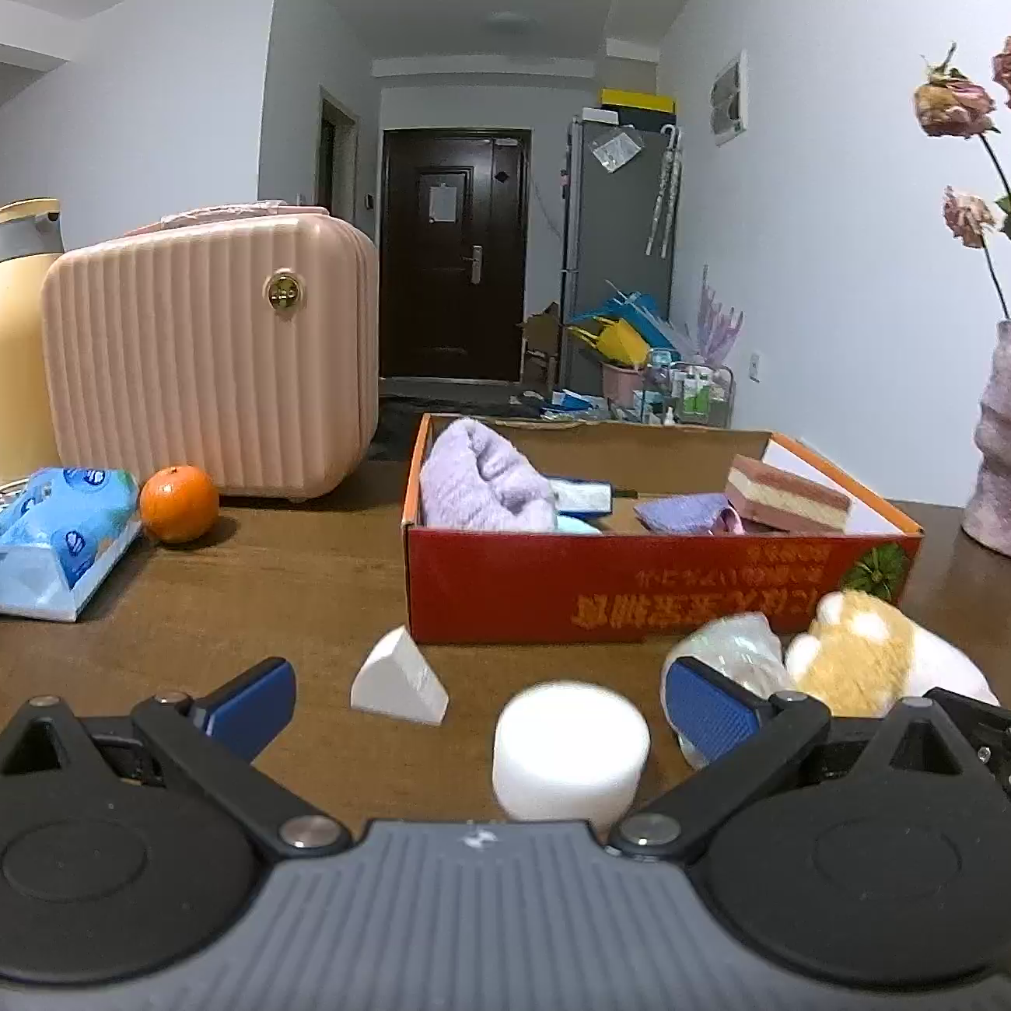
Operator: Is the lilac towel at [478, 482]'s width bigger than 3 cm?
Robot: yes
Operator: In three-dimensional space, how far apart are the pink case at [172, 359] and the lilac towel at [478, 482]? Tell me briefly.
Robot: They're about 29.1 cm apart.
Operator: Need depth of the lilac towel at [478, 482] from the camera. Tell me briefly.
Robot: 30.2 cm, roughly.
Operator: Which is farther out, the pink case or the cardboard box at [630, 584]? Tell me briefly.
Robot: The pink case sits farther back.
